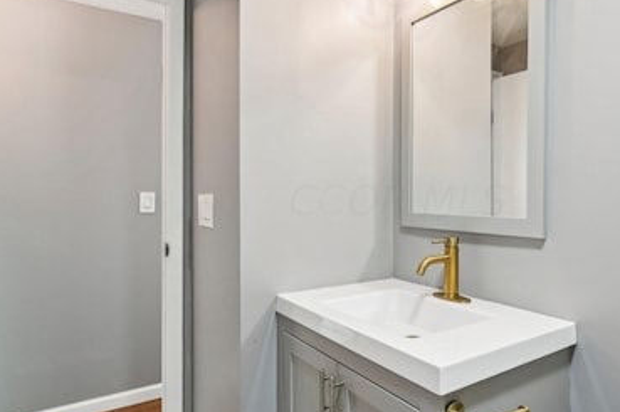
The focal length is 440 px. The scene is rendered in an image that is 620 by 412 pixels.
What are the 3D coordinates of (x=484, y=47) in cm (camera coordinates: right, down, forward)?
(54, -48, 124)

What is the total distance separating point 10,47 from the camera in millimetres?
2509

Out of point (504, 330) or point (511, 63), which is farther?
point (511, 63)

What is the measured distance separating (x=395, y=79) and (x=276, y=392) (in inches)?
46.0

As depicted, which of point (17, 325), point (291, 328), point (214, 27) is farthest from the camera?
point (17, 325)

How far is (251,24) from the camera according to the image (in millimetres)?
1416

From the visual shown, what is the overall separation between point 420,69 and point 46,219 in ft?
6.91

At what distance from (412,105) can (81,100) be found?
1.91 meters

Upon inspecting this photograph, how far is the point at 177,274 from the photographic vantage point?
1972 mm

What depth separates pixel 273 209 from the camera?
4.78 ft

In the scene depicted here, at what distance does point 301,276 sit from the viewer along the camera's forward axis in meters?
1.50

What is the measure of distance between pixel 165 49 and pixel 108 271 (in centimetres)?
134

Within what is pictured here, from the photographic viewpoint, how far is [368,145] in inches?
62.9

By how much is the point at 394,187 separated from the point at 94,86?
1.86 m

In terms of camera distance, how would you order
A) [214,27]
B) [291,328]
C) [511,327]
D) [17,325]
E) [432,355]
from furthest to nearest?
[17,325]
[214,27]
[291,328]
[511,327]
[432,355]

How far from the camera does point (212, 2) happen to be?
5.59 ft

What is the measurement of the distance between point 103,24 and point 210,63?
1.29 meters

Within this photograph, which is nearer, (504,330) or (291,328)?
(504,330)

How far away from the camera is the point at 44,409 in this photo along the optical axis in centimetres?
260

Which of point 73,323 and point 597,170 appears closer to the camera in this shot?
point 597,170

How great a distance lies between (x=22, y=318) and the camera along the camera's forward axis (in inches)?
101

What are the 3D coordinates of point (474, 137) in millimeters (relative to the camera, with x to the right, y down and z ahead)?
(527, -219, 1306)

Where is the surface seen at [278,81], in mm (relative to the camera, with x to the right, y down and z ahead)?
(-86, -402, 1451)
